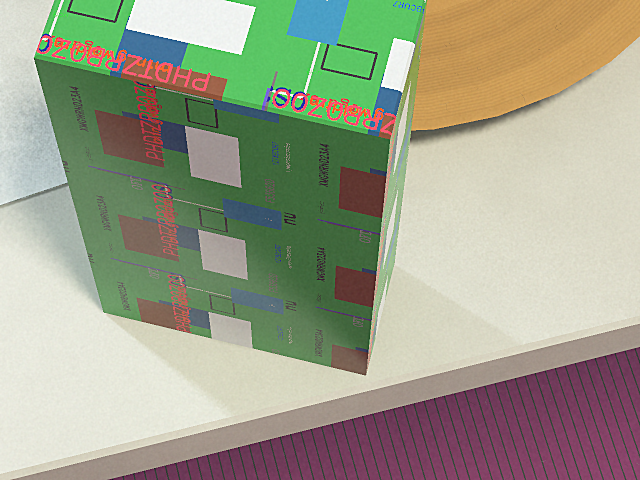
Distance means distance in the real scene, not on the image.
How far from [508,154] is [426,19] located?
0.183 ft

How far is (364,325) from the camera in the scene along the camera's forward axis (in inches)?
21.03

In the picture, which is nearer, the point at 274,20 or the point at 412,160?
the point at 274,20

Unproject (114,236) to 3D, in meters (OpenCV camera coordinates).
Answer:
(-0.059, -0.001, 0.519)

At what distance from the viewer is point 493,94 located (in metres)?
0.592

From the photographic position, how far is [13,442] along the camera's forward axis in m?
0.565

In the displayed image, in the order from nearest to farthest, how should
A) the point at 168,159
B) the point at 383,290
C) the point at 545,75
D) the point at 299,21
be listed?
1. the point at 299,21
2. the point at 168,159
3. the point at 383,290
4. the point at 545,75

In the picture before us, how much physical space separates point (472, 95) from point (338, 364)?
0.100 metres

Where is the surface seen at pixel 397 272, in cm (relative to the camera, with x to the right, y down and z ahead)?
(2.5, 1.1, 58.9)

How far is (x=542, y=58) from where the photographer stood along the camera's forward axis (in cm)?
60.0

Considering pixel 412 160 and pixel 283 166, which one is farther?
pixel 412 160

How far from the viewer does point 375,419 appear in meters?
1.428

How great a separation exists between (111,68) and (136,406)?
171mm

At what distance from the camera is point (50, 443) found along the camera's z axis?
565 millimetres

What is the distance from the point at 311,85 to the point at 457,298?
176 mm

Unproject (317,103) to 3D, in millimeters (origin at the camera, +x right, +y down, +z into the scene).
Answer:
(-1, -32, 424)

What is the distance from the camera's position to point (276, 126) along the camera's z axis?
43.0 centimetres

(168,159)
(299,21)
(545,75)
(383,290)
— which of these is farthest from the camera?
(545,75)

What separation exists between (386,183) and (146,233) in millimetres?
93

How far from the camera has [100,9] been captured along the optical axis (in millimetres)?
433

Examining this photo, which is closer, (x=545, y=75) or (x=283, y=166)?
(x=283, y=166)

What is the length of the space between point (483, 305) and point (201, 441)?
10.1 centimetres

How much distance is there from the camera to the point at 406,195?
60.0 cm
